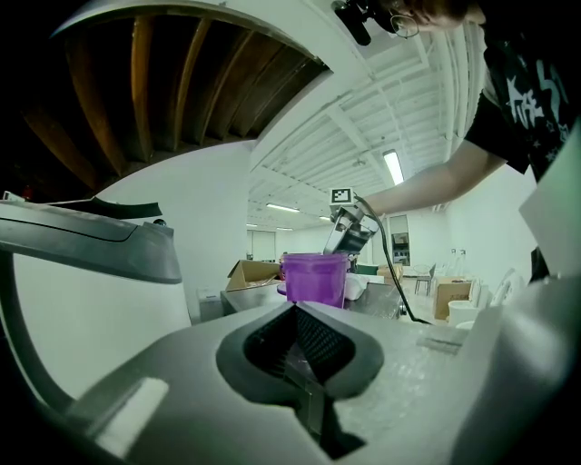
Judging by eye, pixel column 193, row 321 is 1.08 metres from the camera.
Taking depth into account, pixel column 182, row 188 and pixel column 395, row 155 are 2.56 metres apart.
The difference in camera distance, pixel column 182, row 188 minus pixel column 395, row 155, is -0.34 metres.
